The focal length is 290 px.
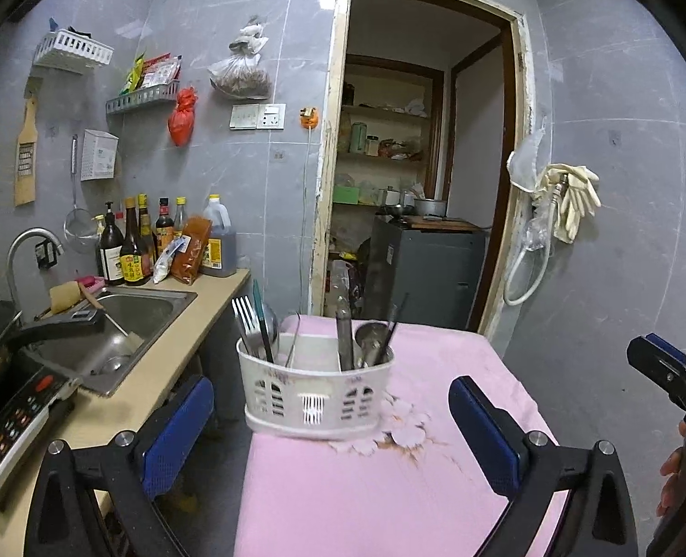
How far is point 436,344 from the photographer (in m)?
0.589

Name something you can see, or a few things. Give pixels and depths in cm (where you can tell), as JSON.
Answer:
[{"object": "spoon", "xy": [369, 339], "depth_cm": 33.5}, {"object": "white slotted utensil caddy", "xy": [315, 391], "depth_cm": 29.7}, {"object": "fork", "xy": [244, 309], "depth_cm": 33.2}, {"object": "induction cooker", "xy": [7, 428]}, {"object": "pink cloth", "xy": [359, 497], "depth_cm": 25.4}, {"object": "beige counter", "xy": [150, 382], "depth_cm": 36.1}]

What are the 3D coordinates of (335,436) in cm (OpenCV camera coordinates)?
(-0.8, 20.3, 32.9)

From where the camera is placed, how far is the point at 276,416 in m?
0.318

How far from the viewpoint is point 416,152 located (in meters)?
2.025

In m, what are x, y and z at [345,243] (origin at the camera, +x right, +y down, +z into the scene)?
(0.022, -0.263, 2.153)

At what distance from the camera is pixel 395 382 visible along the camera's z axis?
0.461 meters

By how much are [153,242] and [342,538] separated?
0.913m

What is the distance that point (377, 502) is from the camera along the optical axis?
24.9cm

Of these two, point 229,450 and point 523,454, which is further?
point 229,450

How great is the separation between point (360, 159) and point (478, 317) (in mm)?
1503

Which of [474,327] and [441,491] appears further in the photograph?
[474,327]

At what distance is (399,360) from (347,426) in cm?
22.2

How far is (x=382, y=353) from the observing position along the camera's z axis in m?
0.331

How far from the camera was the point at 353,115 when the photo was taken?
193.9cm

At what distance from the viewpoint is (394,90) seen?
188.0 cm

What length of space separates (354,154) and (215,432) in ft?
6.462
